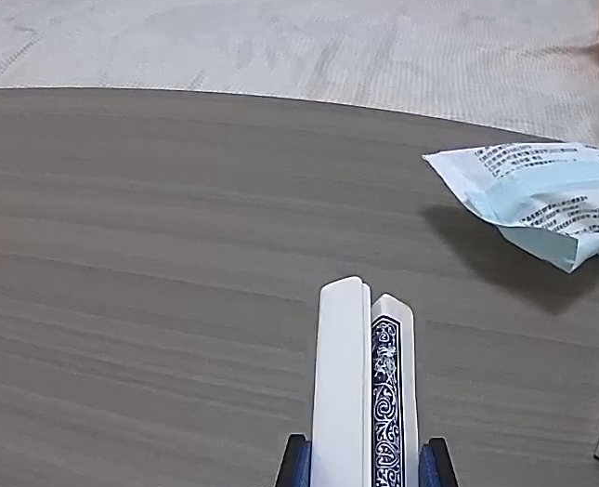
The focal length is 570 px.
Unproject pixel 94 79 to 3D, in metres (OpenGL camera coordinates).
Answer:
(-0.225, 0.181, -0.577)

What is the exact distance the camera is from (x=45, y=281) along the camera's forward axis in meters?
0.207

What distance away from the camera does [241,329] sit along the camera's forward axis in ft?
0.616

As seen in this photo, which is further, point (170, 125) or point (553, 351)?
point (170, 125)

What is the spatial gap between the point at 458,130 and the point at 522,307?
128mm

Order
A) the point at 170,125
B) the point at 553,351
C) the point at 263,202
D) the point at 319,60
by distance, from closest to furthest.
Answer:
1. the point at 553,351
2. the point at 263,202
3. the point at 170,125
4. the point at 319,60

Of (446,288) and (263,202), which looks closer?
(446,288)

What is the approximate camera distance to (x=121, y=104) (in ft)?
1.041

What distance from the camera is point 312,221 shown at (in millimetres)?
231

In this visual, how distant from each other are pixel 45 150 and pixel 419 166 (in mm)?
195

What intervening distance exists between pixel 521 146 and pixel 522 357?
0.282 feet

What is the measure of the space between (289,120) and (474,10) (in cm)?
63.1

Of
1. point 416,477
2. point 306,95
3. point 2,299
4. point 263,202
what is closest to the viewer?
point 416,477

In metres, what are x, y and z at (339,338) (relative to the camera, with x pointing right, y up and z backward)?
(0.009, -0.022, -0.131)

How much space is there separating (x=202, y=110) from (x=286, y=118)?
1.89 inches

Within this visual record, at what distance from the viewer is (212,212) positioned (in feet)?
0.777

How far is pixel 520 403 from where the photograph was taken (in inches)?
6.39

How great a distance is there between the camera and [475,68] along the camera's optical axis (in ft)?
1.986

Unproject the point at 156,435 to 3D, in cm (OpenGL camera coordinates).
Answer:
(-4.3, -5.5, -15.7)

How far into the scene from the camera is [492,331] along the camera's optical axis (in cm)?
18.5

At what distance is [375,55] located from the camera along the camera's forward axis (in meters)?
0.616

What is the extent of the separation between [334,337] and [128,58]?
1.903 ft
